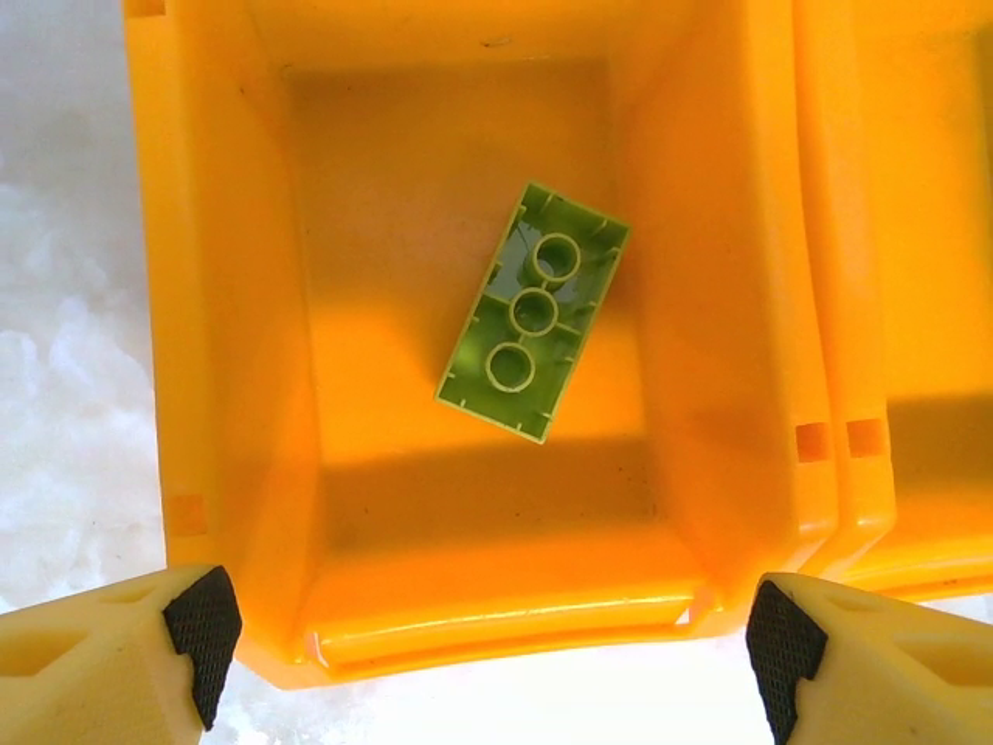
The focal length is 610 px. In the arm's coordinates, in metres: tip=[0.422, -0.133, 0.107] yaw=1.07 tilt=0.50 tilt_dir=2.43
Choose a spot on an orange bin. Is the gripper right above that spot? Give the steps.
Orange bin: at (339, 151)
Spot straight below the gripper: (457, 502)
Offset right in the picture ≈ -0.036 m
Offset up in the picture ≈ 0.103 m
Picture right, in the arm's axes = (cos(yaw), sin(yaw)) = (cos(1.07), sin(1.07)) = (0.480, 0.877)
Picture up, in the arm's axes = (-sin(yaw), cos(yaw)) = (-0.877, 0.480)
Move = offset right · picture right + offset up · picture up = -0.036 · (0.480, 0.877) + 0.103 · (-0.877, 0.480) = (-0.108, 0.018) m
Target = tip + move = (0.422, -0.133) + (-0.108, 0.018) = (0.314, -0.115) m
Distance to move = √((-0.108)² + 0.018²) = 0.109 m
Lined up (within 0.02 m)? 0.109 ≥ 0.02, so no
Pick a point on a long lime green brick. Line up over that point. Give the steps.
Long lime green brick: at (553, 267)
Spot straight below the gripper: (457, 502)
Offset right in the picture ≈ 0.024 m
Offset up in the picture ≈ 0.066 m
Picture right, in the arm's axes = (cos(yaw), sin(yaw)) = (cos(1.07), sin(1.07)) = (0.480, 0.877)
Picture up, in the arm's axes = (-sin(yaw), cos(yaw)) = (-0.877, 0.480)
Move = offset right · picture right + offset up · picture up = 0.024 · (0.480, 0.877) + 0.066 · (-0.877, 0.480) = (-0.046, 0.053) m
Target = tip + move = (0.422, -0.133) + (-0.046, 0.053) = (0.376, -0.080) m
Distance to move = √((-0.046)² + 0.053²) = 0.070 m
Already lined up (within 0.02 m)? 0.070 ≥ 0.02, so no
